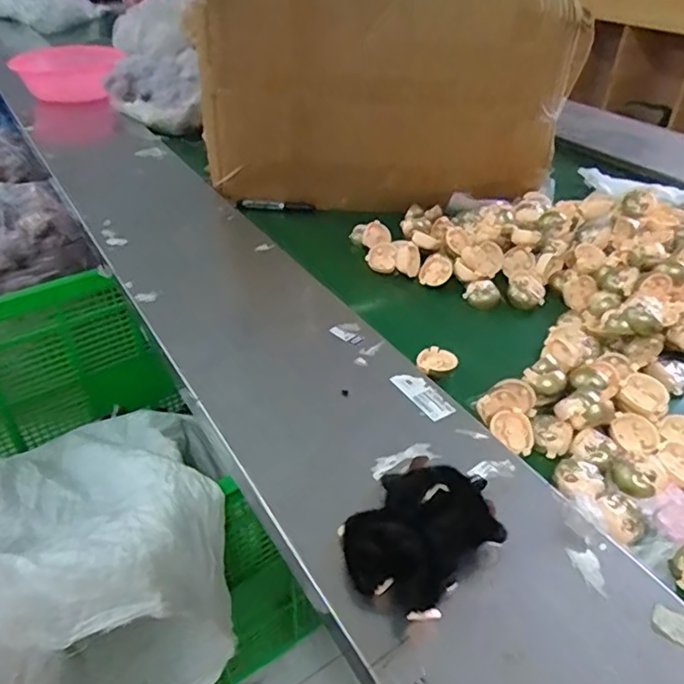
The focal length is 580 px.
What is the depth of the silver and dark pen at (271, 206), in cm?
106.8
